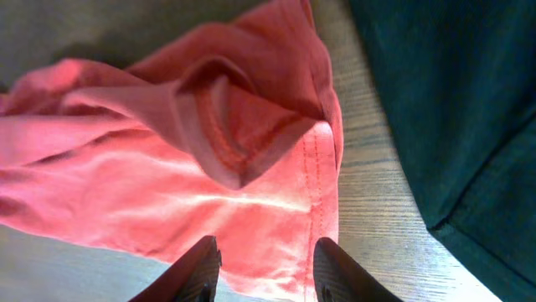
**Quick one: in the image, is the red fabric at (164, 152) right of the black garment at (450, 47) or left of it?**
Left

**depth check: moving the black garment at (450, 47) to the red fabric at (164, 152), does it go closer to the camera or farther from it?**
Farther

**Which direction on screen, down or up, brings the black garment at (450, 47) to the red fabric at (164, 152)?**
Down

